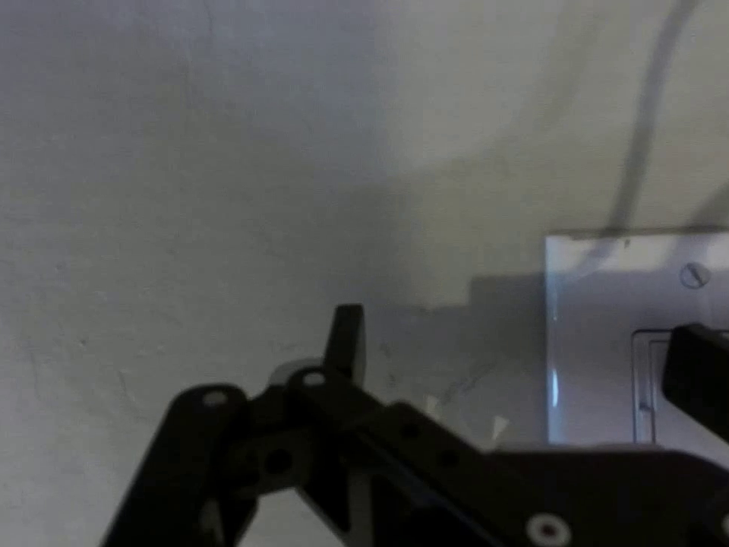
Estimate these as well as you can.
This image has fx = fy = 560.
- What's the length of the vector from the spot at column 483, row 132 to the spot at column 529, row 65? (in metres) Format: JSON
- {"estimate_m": 0.024}
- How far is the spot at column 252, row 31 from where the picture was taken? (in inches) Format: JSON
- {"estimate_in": 7.7}
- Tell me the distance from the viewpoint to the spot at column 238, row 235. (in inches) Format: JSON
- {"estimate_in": 7.6}
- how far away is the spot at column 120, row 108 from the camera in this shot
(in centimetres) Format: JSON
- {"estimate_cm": 21.0}
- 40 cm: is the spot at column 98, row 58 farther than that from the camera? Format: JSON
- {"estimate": false}
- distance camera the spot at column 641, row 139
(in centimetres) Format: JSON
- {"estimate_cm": 15.3}
